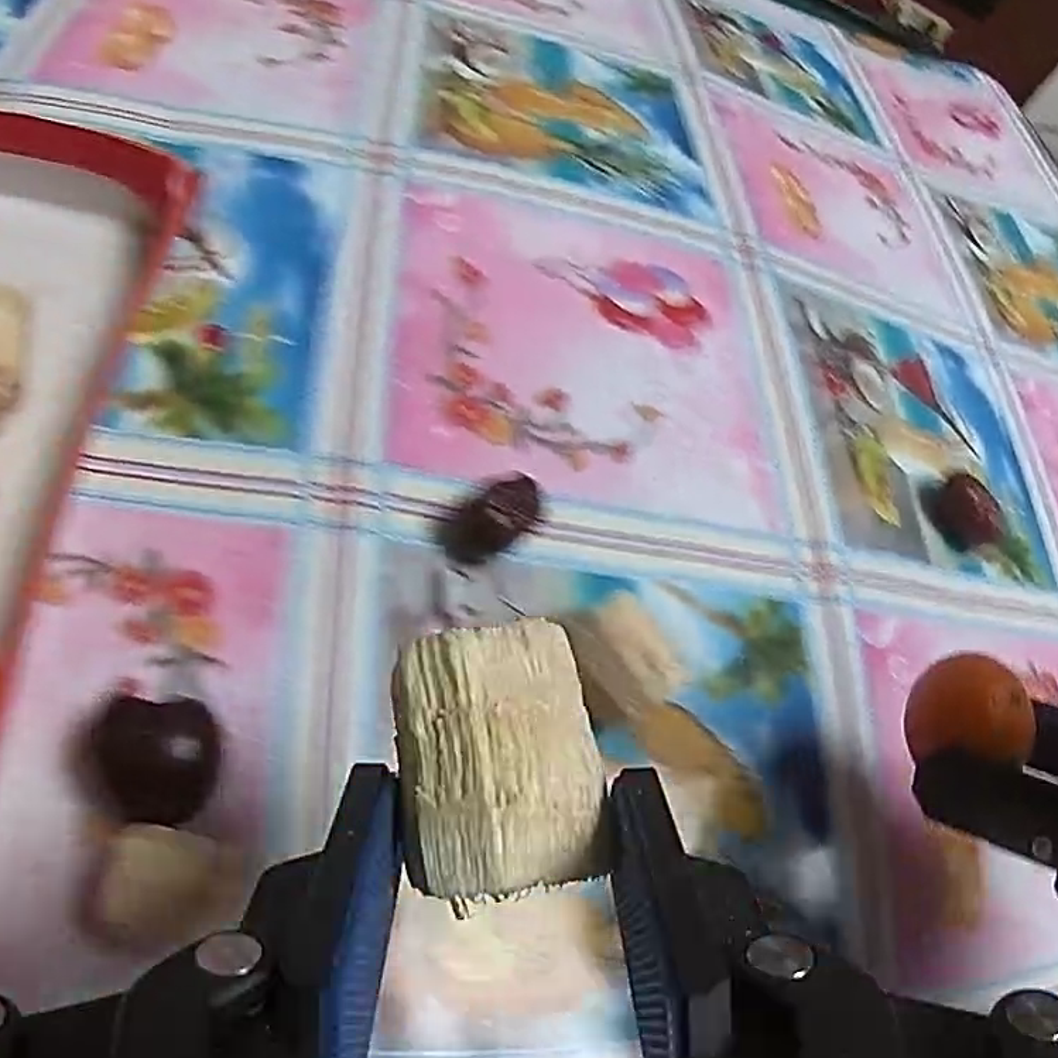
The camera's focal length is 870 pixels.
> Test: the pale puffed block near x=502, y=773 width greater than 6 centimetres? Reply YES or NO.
NO
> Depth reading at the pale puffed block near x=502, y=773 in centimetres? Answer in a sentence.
The pale puffed block near x=502, y=773 is at a depth of 10.3 centimetres.
